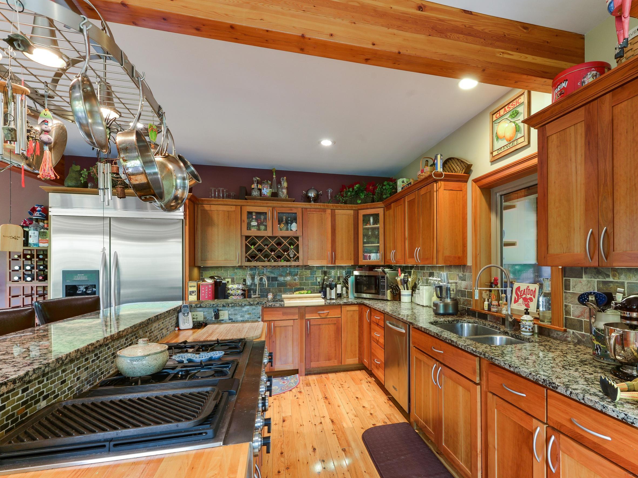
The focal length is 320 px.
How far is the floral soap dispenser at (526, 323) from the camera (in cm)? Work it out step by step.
Edge pixels: (527, 308), (527, 335)
Actual span ≈ 17.0 cm
Apparent span = 335 − 308 = 27 px
Depth = focal length × actual span / apparent span = 320 × 17.0 / 27 = 201.5 cm
